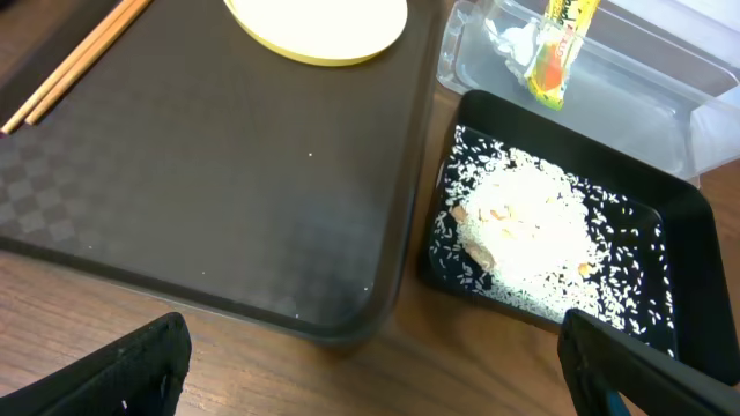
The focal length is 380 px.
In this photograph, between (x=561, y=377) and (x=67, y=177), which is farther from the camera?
(x=561, y=377)

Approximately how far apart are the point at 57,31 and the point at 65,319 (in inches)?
8.85

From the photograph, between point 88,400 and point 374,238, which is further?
point 374,238

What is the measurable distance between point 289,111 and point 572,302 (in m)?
0.292

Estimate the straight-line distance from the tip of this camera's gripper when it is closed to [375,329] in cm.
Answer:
18.0

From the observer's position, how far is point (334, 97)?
0.339 metres

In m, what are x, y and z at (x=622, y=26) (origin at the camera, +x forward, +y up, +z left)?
(0.395, 0.192, -0.273)

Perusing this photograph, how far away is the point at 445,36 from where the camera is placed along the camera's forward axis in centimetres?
41.0

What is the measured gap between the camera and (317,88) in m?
0.338

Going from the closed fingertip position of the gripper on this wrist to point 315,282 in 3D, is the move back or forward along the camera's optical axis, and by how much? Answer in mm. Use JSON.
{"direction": "forward", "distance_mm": 174}

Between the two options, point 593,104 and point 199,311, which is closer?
point 199,311

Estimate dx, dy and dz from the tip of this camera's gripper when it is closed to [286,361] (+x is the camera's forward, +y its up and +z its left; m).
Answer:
(0.150, -0.067, 0.052)

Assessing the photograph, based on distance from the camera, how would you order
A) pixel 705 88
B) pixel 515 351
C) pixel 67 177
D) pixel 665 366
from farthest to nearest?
pixel 705 88
pixel 515 351
pixel 67 177
pixel 665 366

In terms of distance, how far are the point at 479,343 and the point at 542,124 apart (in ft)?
0.694

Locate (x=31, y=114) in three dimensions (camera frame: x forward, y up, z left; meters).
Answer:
(0.259, 0.064, 0.234)

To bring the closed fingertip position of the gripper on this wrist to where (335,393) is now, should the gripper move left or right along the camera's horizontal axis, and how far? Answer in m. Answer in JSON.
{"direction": "left", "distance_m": 0.020}

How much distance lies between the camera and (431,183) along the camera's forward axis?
0.332 metres

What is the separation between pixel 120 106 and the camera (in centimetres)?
28.3

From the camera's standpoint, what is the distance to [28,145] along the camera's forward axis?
0.834ft

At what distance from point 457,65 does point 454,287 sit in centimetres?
24.1

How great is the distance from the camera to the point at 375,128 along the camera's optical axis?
337 millimetres

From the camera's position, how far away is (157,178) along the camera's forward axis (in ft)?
0.881

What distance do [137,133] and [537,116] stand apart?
0.340 m

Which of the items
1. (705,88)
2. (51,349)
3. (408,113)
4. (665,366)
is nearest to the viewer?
(665,366)

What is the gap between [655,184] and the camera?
369 mm

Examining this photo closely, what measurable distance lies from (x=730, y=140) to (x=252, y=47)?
1.597ft

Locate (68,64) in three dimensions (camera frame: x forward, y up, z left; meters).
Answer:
(0.281, 0.107, 0.226)
